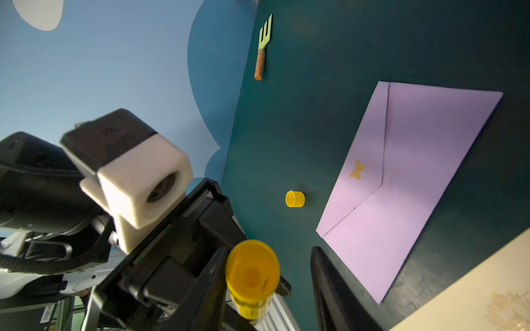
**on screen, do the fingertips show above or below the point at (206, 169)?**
Below.

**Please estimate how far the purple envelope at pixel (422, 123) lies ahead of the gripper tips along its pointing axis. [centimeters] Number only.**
13.0

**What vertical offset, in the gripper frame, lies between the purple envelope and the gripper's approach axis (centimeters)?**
2.8 up

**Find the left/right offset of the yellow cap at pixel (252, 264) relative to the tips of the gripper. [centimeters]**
1.0 left

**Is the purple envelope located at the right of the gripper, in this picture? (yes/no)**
Yes.

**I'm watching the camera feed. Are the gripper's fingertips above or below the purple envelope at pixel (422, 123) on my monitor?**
Below.

